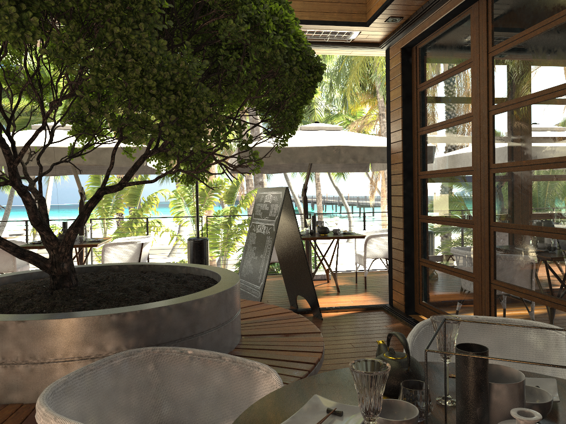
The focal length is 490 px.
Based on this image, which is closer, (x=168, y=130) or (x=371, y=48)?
(x=168, y=130)

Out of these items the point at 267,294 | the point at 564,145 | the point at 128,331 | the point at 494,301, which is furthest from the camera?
the point at 267,294

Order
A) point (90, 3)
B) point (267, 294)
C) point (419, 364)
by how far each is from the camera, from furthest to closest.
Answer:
point (267, 294), point (90, 3), point (419, 364)

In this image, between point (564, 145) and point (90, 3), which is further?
point (564, 145)

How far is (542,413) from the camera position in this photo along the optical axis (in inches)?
46.0

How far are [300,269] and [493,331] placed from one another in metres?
3.25

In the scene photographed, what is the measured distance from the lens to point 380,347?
1451 millimetres

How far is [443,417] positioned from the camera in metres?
1.24

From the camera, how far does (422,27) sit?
4658mm

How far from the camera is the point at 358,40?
5.33 meters

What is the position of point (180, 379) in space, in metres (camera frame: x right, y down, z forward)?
(-0.36, 0.62, 1.73)

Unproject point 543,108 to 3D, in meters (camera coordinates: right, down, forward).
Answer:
(1.72, -0.62, 3.24)

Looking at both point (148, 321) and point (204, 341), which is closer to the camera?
point (148, 321)

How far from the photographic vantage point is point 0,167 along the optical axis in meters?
7.31

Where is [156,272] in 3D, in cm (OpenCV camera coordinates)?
(-87, 48, 338)

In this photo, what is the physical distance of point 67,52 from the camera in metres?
1.42

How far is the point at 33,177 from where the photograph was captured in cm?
3330

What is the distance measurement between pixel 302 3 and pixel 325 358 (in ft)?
10.8

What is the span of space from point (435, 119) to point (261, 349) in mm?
3149

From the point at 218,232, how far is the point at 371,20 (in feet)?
31.6

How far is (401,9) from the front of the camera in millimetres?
4437

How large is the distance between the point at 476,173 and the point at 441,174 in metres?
0.63

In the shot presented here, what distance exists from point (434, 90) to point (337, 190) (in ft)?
109
